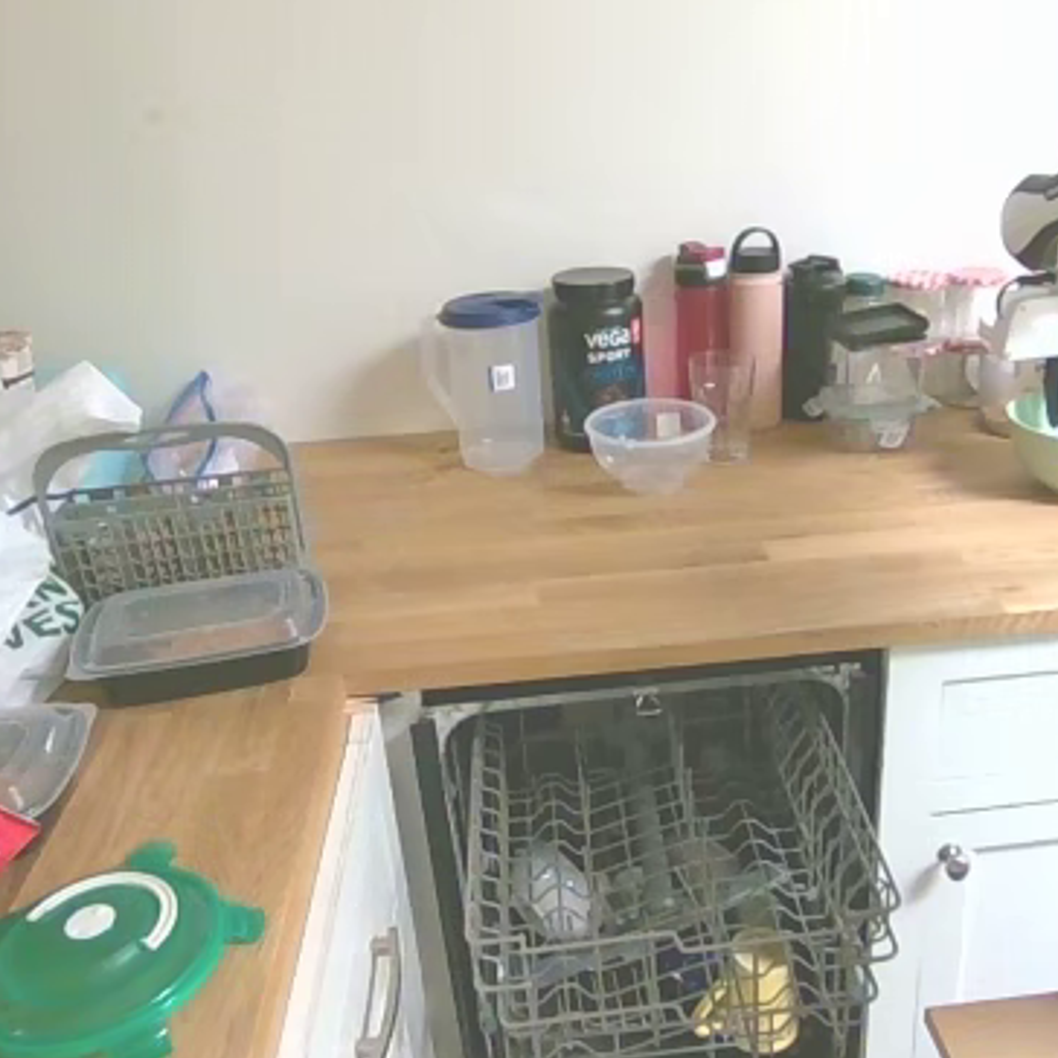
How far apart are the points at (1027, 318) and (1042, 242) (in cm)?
17.0
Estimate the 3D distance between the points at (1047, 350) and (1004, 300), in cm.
8.1
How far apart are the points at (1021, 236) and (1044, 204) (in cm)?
4.5
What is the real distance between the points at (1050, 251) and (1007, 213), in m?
0.066
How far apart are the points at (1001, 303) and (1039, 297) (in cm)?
4.0
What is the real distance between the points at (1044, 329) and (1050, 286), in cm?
4.9
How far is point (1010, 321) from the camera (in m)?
1.293
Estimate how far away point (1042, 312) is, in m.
1.294
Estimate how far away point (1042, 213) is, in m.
1.129
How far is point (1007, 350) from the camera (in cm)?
130.8
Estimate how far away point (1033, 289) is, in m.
1.295
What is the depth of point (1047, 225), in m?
1.122
